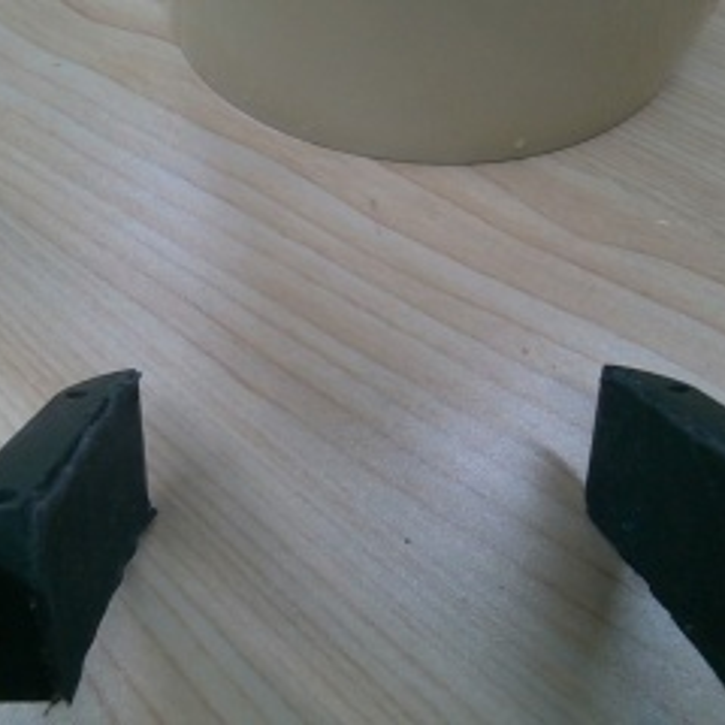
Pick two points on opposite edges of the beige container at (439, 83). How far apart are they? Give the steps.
Physical span ≈ 10.2 cm
Edges: (206, 81), (663, 81)
Span in pixels = 663 - 206 = 457 px
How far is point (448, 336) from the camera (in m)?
0.120
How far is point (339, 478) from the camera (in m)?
0.107
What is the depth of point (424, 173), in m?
0.141
